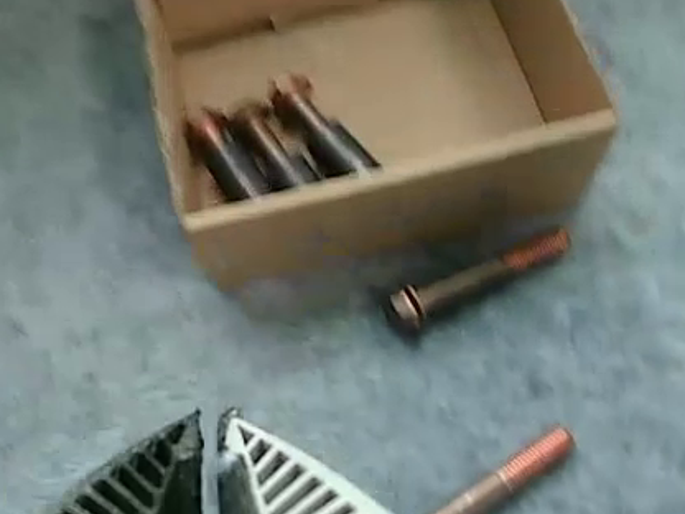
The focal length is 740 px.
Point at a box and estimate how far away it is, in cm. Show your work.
Location: (409, 198)
Edge pixels: (155, 118), (581, 44)
Apparent size = √((581 - 155)² + (118 - 44)²) = 432 px
Physical size ≈ 15.8 cm
Distance = focal length × physical size / apparent size = 740 × 15.8 / 432 = 27.1 cm
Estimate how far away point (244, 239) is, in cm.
27.1
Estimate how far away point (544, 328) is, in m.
0.275
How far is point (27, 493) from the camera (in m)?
0.282
